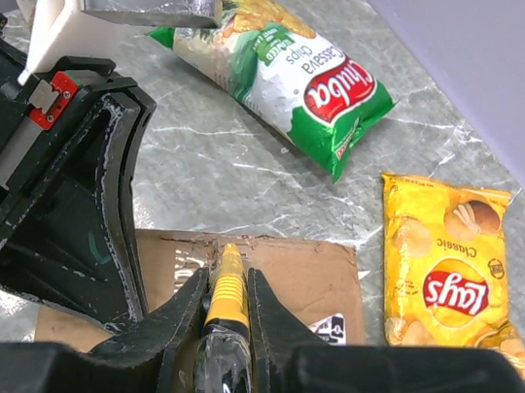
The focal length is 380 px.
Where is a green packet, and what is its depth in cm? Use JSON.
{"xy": [267, 58], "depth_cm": 39.8}
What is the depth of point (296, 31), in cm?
42.3
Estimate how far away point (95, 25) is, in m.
0.127
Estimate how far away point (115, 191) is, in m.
0.165
